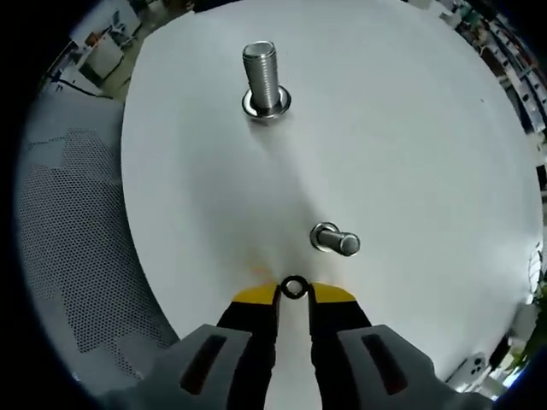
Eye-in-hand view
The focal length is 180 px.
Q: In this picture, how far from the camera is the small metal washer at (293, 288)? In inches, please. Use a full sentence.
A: The depth of the small metal washer at (293, 288) is 4.7in.
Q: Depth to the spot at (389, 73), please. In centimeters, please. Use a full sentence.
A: The distance between the lens and the spot at (389, 73) is 14.4cm.
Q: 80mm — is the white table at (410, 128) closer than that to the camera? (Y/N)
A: N
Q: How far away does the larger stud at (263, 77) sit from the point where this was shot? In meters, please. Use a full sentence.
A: Seen from the camera, the larger stud at (263, 77) lies at a depth of 0.087m.
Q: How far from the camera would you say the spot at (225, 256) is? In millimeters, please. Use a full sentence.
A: Relative to the camera, the spot at (225, 256) sits at a depth of 124mm.
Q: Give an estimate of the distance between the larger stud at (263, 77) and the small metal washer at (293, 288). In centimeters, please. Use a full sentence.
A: Measured point to point, the larger stud at (263, 77) and the small metal washer at (293, 288) are 14.0cm apart.
